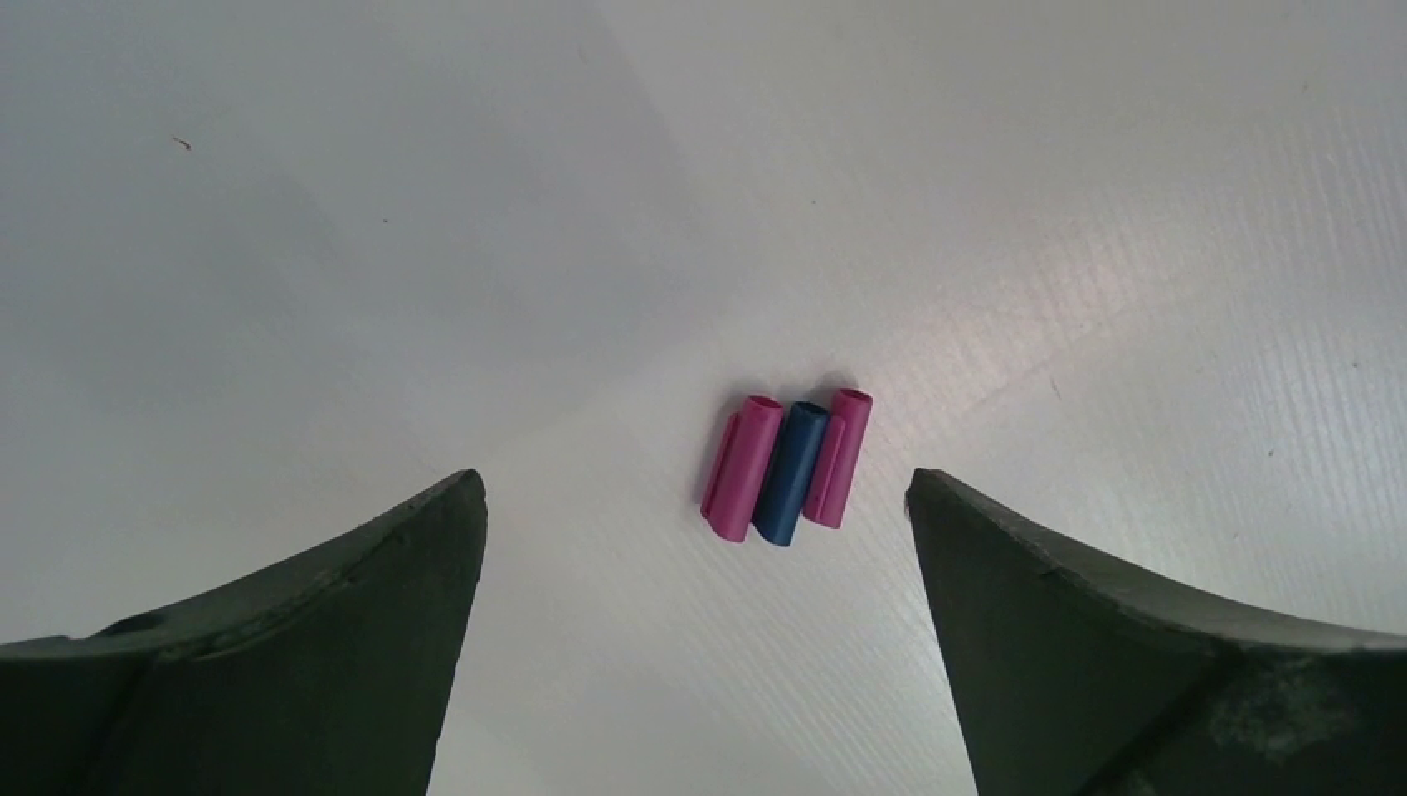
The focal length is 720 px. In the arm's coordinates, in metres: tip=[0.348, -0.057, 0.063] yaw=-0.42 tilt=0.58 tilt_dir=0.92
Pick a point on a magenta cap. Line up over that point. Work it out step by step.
Magenta cap: at (749, 435)
Where the gripper would land: (673, 405)
Error right in the image ≈ 0.020 m
Error up in the image ≈ -0.006 m
Image right, in the arm's axes = (cos(yaw), sin(yaw)) = (cos(-0.42), sin(-0.42)) = (0.913, -0.408)
Image up, in the arm's axes = (-sin(yaw), cos(yaw)) = (0.408, 0.913)
Move = error right × image right + error up × image up = 0.020 × (0.913, -0.408) + (-0.006) × (0.408, 0.913) = (0.016, -0.014) m
Goal = tip + move = (0.348, -0.057) + (0.016, -0.014) = (0.364, -0.071) m
Length of the move = √(0.016² + (-0.014)²) = 0.021 m
Already lined up (within 0.02 m)? 0.021 ≥ 0.02, so no
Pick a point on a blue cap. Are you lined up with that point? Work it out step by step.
Blue cap: at (803, 431)
Where the gripper would land: (673, 405)
Error right in the image ≈ 0.036 m
Error up in the image ≈ -0.007 m
Image right, in the arm's axes = (cos(yaw), sin(yaw)) = (cos(-0.42), sin(-0.42)) = (0.913, -0.408)
Image up, in the arm's axes = (-sin(yaw), cos(yaw)) = (0.408, 0.913)
Move = error right × image right + error up × image up = 0.036 × (0.913, -0.408) + (-0.007) × (0.408, 0.913) = (0.030, -0.021) m
Goal = tip + move = (0.348, -0.057) + (0.030, -0.021) = (0.378, -0.078) m
Length of the move = √(0.030² + (-0.021)²) = 0.037 m
Lined up (within 0.02 m)? 0.037 ≥ 0.02, so no
